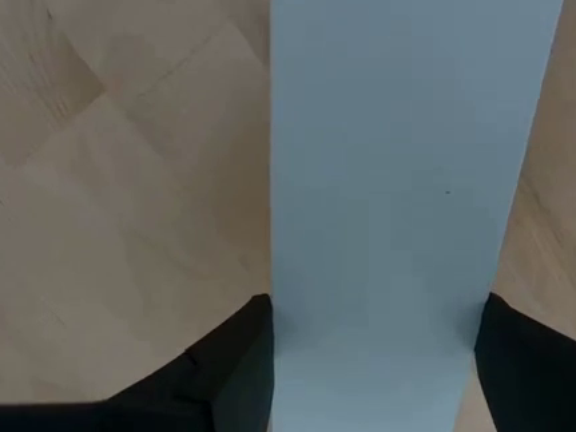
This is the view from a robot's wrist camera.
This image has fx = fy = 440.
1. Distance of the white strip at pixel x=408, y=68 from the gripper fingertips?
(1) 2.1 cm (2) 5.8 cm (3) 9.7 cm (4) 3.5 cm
(2)
